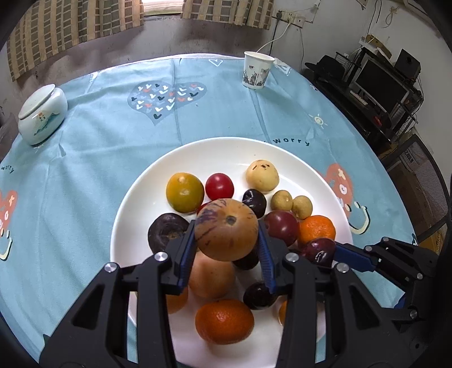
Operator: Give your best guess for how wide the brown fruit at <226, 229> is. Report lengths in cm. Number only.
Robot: 3.9
